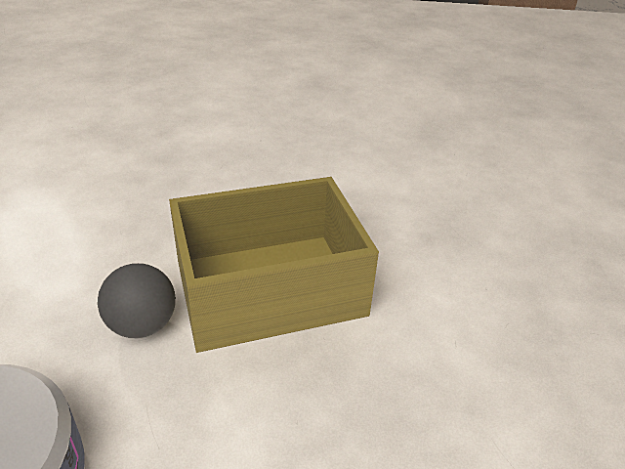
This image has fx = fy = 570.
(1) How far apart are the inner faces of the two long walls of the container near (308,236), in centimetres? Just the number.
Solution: 6.7
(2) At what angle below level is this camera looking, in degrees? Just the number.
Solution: 38
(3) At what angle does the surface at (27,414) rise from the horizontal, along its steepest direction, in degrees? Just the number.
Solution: 0
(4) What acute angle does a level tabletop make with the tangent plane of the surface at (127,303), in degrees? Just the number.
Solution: 50
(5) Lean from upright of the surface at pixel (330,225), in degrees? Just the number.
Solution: 0
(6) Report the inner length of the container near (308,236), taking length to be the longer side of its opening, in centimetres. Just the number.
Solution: 9.1
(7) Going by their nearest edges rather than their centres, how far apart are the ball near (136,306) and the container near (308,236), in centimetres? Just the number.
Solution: 0.6
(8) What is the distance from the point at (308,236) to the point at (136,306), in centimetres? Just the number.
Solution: 12.8
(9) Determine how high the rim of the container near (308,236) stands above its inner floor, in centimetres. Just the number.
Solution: 4.4
